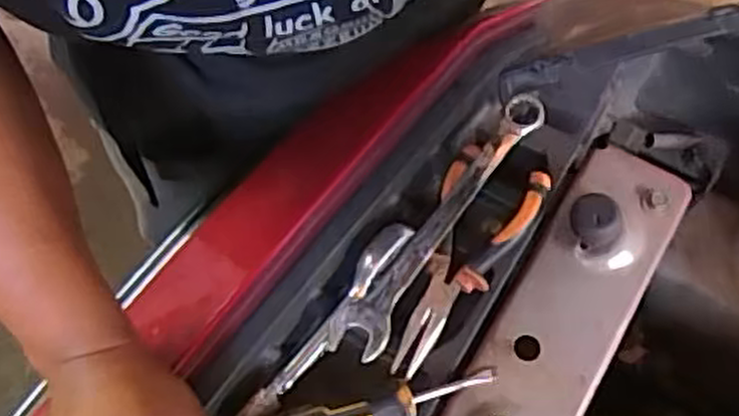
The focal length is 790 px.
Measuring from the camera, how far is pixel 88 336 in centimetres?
40.2

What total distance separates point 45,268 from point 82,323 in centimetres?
3.5

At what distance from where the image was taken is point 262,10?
394 millimetres

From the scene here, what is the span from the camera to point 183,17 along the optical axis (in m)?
0.373

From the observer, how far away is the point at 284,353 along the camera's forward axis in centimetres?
46.9

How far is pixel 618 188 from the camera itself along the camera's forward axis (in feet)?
1.670

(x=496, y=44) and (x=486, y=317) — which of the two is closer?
(x=486, y=317)

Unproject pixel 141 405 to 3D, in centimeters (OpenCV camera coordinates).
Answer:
(-11.3, 9.7, 38.9)

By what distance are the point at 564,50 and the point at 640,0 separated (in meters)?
0.074

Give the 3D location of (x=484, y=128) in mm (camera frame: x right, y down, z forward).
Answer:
(80, -55, 547)

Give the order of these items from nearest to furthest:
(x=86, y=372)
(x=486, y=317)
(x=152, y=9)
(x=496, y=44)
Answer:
(x=152, y=9), (x=86, y=372), (x=486, y=317), (x=496, y=44)

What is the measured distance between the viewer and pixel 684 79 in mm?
579

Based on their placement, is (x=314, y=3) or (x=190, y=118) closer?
(x=314, y=3)

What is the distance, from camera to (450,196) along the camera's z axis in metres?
0.496

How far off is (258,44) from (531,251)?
0.684ft

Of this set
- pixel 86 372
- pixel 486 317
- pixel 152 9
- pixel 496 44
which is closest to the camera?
pixel 152 9

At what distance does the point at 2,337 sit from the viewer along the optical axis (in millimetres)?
1223

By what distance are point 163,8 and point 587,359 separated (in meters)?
0.305

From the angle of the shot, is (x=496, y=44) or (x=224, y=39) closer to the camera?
(x=224, y=39)

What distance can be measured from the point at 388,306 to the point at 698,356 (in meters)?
0.331

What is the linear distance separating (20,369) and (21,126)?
95.2 centimetres

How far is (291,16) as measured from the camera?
1.319 ft

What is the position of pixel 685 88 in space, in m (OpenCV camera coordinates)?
(0.235, -0.089, 0.587)
